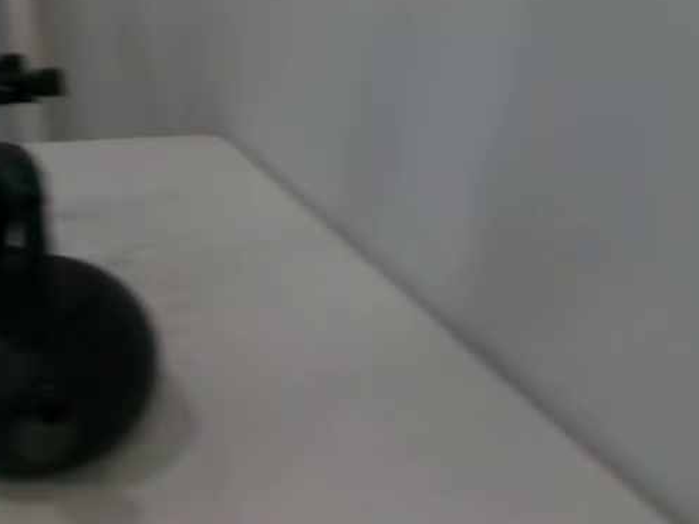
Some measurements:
Query: What's the depth of the point at (631, 110) in this frame?
Result: approx. 43.3 centimeters
Query: Which is farther from the spot the photo was taken from, the point at (283, 100) or the teapot at (26, 362)?
Result: the point at (283, 100)
Query: What's the depth of the point at (2, 510) in this frame?
Result: approx. 43.6 centimeters
Query: How far from the camera would you say the point at (63, 396) is?
Result: approx. 39.8 centimeters
Query: Where along the depth axis is the point at (613, 162), counting from the camera?
Result: approx. 45.2 centimeters
Query: Find the depth of the point at (694, 23).
Result: approx. 39.3 centimeters
Query: How far from the camera would you say the point at (115, 189) is?
Result: approx. 76.4 centimeters
Query: For the log: distance between the point at (115, 189) and the teapot at (26, 362)?
Result: approx. 39.2 centimeters
